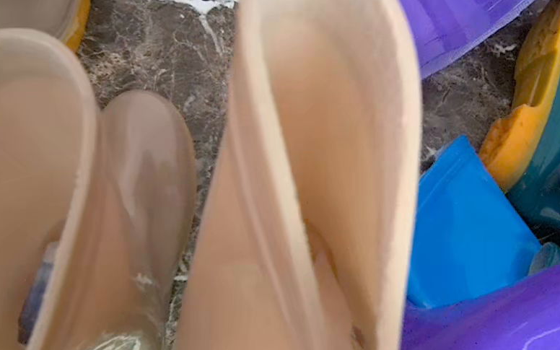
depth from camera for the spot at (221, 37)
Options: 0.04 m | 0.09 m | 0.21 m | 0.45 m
0.45 m
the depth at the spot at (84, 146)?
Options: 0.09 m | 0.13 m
0.13 m
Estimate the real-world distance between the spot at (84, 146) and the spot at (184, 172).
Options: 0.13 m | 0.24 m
0.24 m
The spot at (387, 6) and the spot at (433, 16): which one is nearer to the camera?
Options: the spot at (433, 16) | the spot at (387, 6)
the spot at (387, 6)
